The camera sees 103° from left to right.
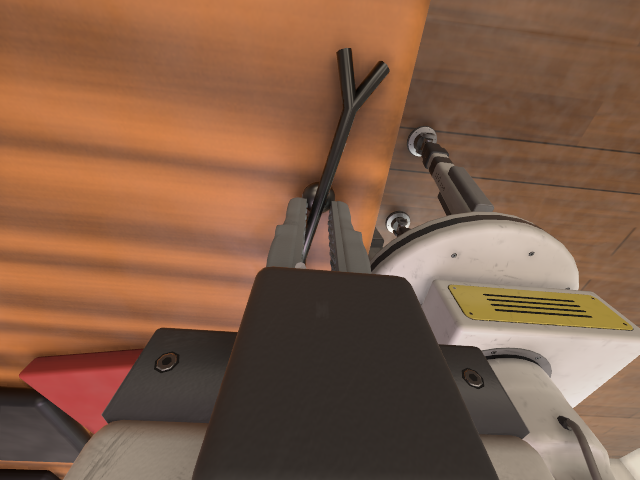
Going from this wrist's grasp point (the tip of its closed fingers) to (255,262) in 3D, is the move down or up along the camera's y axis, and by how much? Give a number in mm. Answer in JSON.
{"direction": "down", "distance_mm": 37}

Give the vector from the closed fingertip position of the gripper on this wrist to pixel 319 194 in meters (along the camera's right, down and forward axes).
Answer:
(0.001, -0.009, -0.011)

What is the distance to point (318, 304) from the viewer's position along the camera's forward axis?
0.04 metres

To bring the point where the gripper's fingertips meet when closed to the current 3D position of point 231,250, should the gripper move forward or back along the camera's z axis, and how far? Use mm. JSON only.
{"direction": "forward", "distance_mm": 30}

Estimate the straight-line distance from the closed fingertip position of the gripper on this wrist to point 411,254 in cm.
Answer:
21.3

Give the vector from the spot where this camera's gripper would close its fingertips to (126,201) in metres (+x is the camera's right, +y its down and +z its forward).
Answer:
(-0.131, -0.008, 0.008)

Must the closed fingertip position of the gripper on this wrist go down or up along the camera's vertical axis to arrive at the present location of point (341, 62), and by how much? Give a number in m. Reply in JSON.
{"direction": "up", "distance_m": 0.068}

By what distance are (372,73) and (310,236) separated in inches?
3.82

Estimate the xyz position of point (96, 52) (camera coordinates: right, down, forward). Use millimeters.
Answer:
(-115, -96, 132)

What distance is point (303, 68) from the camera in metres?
0.14

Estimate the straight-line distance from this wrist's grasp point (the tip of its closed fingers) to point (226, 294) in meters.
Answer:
0.12

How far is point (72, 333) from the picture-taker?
24.9 centimetres

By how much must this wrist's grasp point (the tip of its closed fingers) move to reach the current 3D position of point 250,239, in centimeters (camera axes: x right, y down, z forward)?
(-5.1, 1.8, 2.4)

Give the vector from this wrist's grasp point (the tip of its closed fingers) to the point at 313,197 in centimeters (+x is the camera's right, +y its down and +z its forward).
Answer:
(-0.3, -0.8, -0.6)

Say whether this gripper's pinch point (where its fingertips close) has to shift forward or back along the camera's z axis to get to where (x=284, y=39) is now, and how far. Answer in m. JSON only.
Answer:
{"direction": "back", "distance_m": 0.039}

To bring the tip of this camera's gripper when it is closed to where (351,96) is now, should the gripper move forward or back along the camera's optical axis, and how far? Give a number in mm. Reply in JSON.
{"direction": "back", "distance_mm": 37}

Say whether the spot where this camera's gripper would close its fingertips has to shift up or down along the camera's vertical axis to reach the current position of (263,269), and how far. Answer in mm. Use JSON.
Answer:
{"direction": "down", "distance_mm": 24}

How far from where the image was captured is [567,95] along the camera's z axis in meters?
0.81
